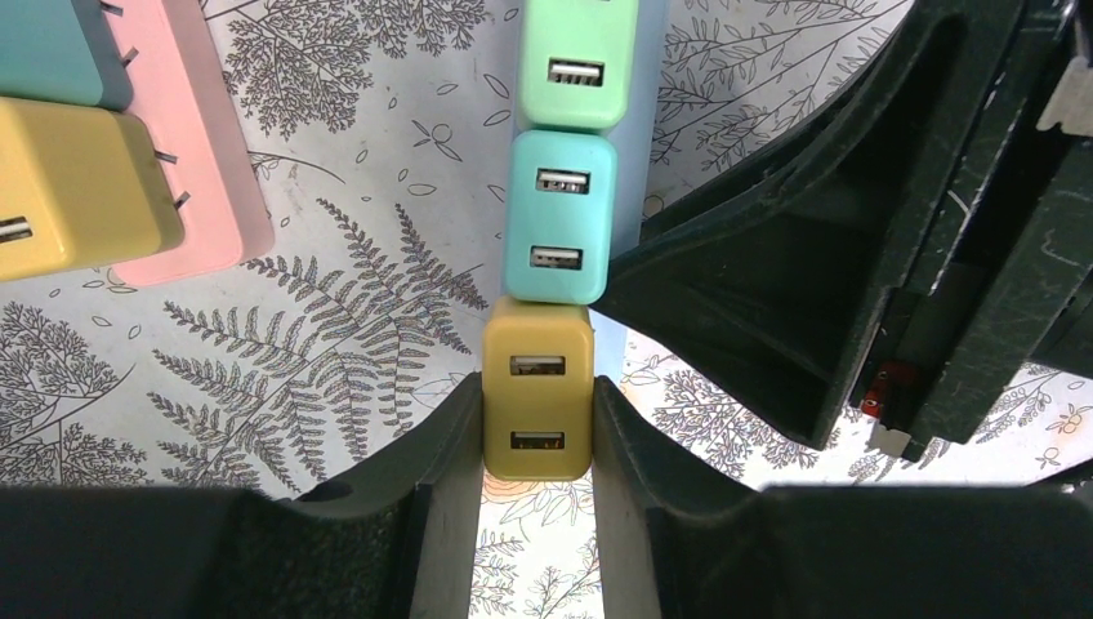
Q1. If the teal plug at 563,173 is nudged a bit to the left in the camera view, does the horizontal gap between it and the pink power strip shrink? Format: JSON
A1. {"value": "yes"}

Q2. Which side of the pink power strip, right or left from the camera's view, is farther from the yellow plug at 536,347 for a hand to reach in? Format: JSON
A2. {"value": "left"}

